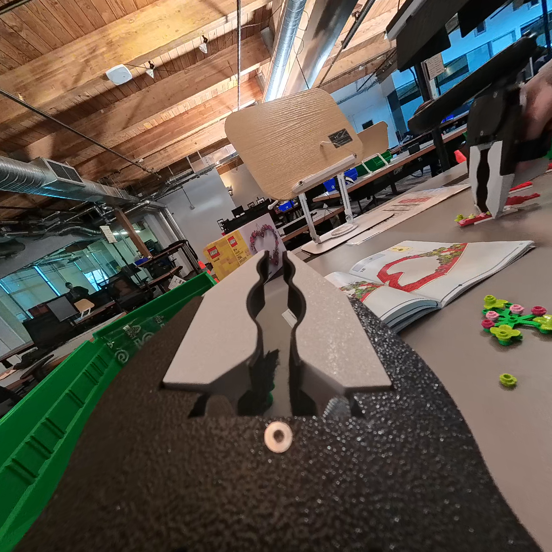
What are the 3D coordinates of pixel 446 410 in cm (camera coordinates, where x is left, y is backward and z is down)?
(-4.3, -5.8, 3.4)

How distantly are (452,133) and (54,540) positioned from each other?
2563 mm

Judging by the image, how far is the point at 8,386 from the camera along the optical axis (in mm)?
1640

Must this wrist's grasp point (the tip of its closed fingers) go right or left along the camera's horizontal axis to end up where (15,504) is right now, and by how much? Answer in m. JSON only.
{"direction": "left", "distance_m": 0.191}

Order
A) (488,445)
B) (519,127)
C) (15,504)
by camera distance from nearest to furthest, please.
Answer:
1. (488,445)
2. (15,504)
3. (519,127)

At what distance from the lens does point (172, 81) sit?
3800 millimetres

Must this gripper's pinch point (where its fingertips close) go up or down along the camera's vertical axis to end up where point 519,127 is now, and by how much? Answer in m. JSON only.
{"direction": "up", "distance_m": 0.153}

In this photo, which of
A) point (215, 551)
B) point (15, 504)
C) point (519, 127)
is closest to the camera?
point (215, 551)

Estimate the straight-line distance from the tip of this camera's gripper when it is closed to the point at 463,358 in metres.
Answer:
0.158

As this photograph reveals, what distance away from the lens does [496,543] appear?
0.038 metres

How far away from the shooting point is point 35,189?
3.346 meters

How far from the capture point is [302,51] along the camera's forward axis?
12.291ft

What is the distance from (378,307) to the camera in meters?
0.229

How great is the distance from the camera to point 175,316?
86 mm

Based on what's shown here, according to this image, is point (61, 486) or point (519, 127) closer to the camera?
point (61, 486)

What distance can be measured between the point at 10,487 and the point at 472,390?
1.095 feet

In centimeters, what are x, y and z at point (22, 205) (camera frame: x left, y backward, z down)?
(501.5, -458.8, -140.4)

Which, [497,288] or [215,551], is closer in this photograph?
[215,551]

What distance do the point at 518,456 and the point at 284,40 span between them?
430.5cm

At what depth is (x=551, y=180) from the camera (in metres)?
0.354

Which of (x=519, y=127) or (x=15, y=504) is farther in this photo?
(x=519, y=127)

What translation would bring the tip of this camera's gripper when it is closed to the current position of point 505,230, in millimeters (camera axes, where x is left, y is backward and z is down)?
(-290, -141, -43)

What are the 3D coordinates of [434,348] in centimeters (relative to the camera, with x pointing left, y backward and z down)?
(-12.9, -18.9, 5.9)

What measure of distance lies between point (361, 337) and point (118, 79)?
161.27 inches

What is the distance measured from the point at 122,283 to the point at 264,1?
436.5cm

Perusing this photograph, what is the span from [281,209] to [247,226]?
12.628 feet

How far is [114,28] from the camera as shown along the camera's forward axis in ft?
8.522
